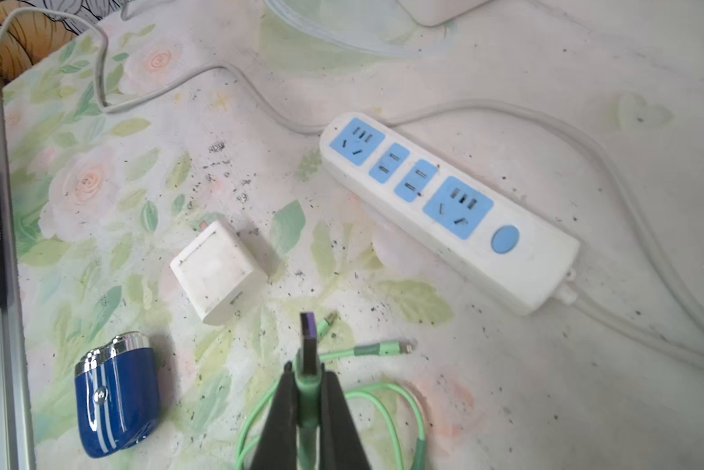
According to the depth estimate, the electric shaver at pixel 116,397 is 21 cm from the camera.
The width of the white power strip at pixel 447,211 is 6 cm.
